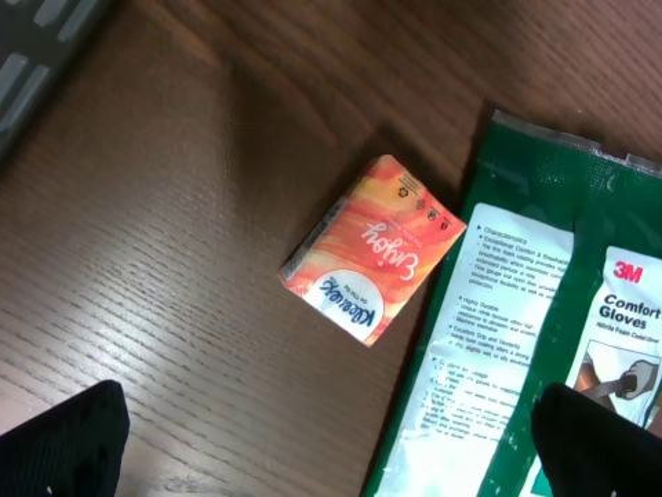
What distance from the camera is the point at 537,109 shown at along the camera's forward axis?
23.8cm

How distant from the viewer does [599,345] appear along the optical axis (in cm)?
22.4

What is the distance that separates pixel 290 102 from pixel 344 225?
0.214ft

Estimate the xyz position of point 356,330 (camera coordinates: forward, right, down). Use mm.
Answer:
(208, 12, 38)

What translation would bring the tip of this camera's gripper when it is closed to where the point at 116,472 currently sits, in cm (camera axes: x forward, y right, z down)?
(0.1, -4.5, 1.5)

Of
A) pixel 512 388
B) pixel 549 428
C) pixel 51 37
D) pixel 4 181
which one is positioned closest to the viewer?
pixel 549 428

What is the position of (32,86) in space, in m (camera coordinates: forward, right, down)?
(0.145, -0.098, -0.053)

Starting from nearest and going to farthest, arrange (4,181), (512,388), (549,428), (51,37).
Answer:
(549,428) < (51,37) < (4,181) < (512,388)

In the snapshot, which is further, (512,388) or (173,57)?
(512,388)

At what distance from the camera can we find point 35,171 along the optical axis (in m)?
0.20

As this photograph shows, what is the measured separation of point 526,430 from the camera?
226 mm

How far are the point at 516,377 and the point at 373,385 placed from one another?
0.241 feet

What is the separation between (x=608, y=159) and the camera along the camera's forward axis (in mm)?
226

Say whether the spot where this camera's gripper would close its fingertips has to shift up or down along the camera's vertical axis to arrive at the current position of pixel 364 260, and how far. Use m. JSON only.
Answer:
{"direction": "up", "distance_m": 0.028}

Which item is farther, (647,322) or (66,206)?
(647,322)

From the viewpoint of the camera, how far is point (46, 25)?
128 mm

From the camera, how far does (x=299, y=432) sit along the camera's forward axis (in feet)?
0.79

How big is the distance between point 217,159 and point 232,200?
0.02 metres

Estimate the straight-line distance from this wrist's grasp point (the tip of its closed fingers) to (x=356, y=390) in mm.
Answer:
155

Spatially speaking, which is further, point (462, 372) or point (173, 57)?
point (462, 372)

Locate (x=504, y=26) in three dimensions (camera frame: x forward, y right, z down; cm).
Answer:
(22.7, 8.8, -11.3)

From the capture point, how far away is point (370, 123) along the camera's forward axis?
0.22 meters

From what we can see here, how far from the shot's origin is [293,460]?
0.796 feet

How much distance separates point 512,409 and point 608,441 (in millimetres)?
169

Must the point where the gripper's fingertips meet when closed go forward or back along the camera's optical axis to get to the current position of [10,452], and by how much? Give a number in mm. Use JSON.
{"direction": "back", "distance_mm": 30}

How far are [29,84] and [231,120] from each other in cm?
8.3

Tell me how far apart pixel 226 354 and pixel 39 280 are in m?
0.09
